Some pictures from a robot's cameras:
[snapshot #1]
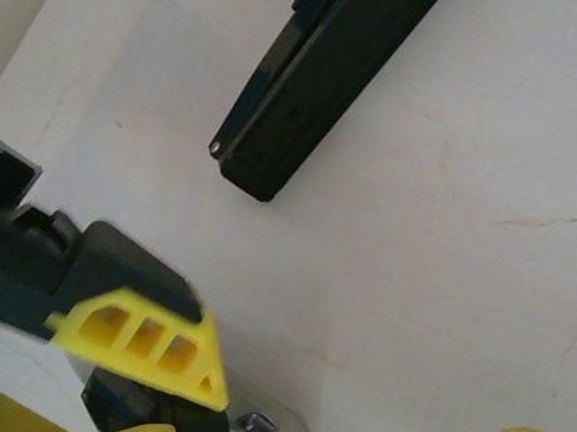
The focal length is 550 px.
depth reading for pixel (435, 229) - 20.1 centimetres
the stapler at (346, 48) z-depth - 24.8 centimetres
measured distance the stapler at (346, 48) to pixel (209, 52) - 14.3 centimetres
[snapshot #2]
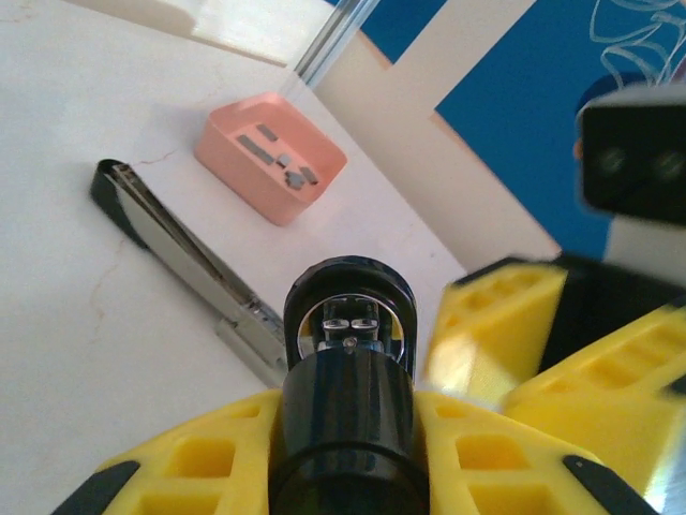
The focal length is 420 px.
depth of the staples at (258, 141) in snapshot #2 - 51.0 centimetres
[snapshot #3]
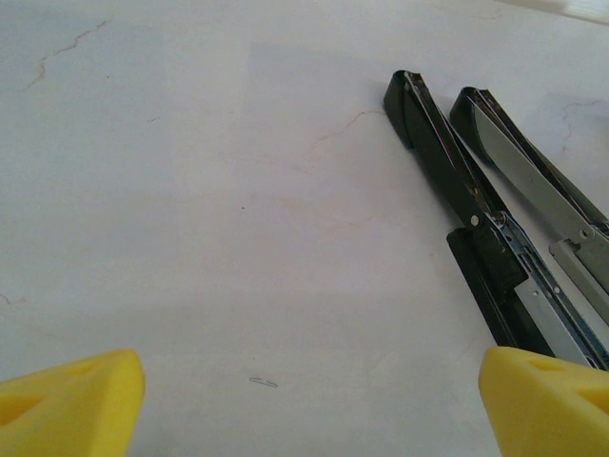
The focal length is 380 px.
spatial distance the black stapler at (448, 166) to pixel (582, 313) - 11.9 centimetres
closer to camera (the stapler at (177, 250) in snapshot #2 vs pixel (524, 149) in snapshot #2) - the stapler at (177, 250) in snapshot #2
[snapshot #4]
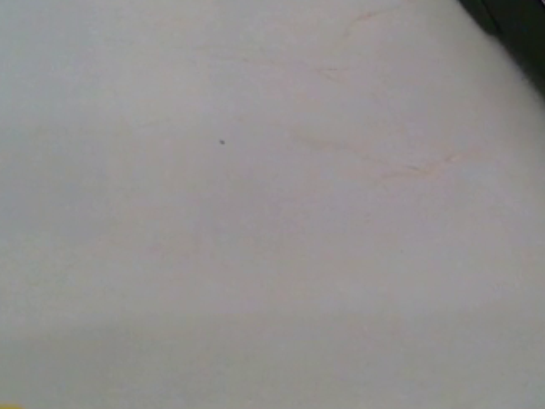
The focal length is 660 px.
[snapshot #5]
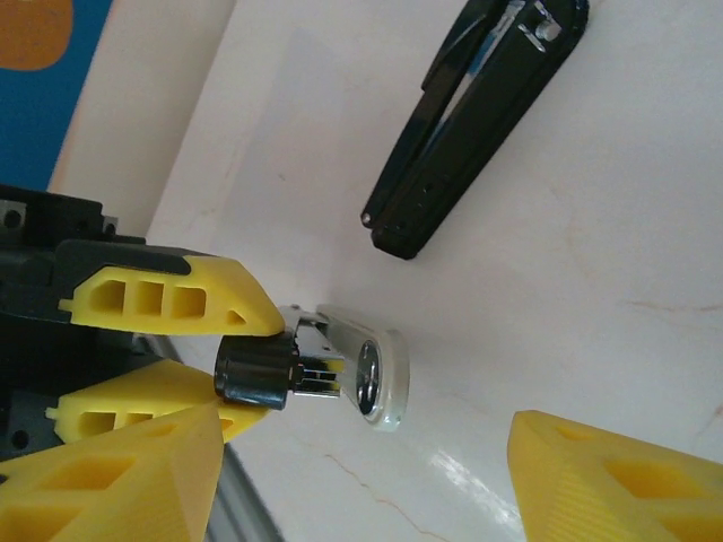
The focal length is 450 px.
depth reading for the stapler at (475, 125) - 22.4 centimetres
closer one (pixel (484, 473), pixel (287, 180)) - pixel (484, 473)
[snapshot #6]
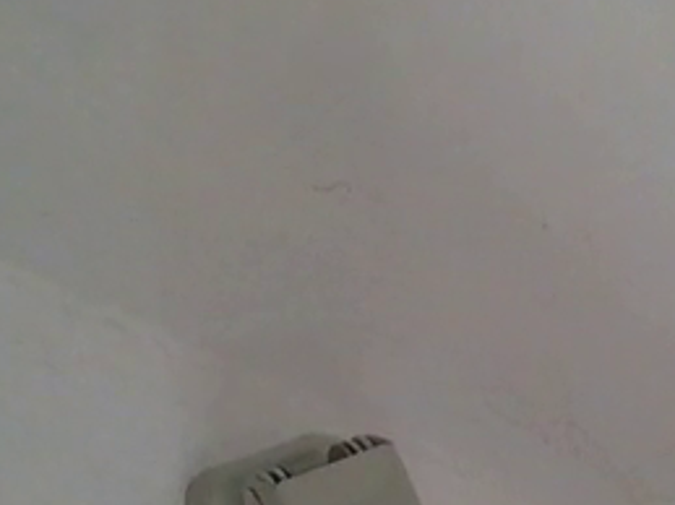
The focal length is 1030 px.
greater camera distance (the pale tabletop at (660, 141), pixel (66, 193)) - the pale tabletop at (660, 141)
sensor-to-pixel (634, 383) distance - 23.1 centimetres
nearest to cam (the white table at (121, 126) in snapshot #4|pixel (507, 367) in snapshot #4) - pixel (507, 367) in snapshot #4
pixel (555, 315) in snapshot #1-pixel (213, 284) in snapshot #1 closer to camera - pixel (555, 315) in snapshot #1
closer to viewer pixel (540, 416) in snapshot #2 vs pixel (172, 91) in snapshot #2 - pixel (540, 416) in snapshot #2
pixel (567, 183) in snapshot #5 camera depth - 20.2 centimetres
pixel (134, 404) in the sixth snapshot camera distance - 18.7 centimetres
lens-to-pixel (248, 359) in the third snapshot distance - 16.5 centimetres
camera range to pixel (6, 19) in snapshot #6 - 19.4 centimetres
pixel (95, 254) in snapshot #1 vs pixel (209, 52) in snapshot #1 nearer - pixel (95, 254) in snapshot #1
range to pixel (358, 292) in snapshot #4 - 18.8 centimetres
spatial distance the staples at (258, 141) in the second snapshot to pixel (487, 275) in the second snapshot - 41.1 centimetres
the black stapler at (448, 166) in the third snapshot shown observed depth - 23.6 centimetres
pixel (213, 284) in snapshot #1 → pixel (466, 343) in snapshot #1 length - 13.2 centimetres
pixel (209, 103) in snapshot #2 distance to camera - 49.6 centimetres
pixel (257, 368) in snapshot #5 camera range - 14.2 centimetres
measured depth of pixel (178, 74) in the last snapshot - 20.4 centimetres
